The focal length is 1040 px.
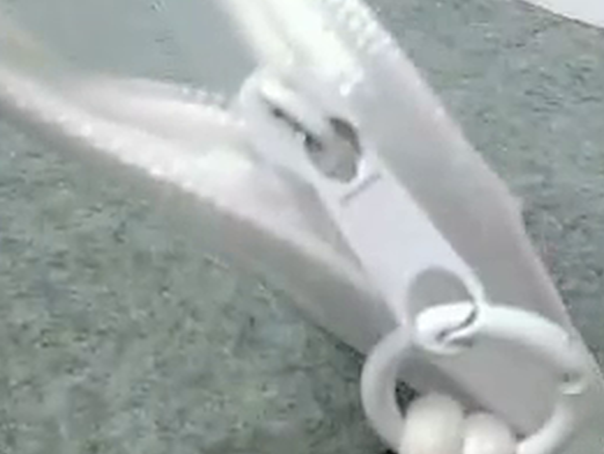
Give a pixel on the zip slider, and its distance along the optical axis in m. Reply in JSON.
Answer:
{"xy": [417, 253], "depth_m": 0.116}

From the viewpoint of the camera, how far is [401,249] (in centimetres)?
11.8

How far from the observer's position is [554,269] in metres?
0.36

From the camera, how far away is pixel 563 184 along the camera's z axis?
40.4cm

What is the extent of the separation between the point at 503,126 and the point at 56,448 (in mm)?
233

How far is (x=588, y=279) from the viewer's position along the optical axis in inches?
14.01

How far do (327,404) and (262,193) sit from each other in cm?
18.7

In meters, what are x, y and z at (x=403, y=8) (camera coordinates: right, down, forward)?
(0.052, -0.110, 0.531)

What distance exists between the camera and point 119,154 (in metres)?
0.14

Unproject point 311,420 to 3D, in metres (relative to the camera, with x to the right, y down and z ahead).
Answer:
(0.003, 0.056, 0.303)

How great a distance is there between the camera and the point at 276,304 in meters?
0.34

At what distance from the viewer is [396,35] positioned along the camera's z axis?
50.6 cm

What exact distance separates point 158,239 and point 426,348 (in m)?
0.26

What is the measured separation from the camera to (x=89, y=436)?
0.982ft

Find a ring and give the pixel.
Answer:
[473,371]
